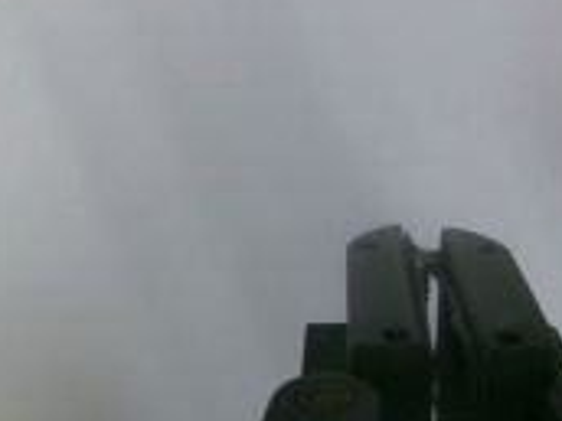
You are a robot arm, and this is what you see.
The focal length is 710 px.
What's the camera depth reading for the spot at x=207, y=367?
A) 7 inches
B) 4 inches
A)
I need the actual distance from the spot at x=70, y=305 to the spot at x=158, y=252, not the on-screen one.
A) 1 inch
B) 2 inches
A)
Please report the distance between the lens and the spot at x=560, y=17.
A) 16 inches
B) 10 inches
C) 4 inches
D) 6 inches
D)
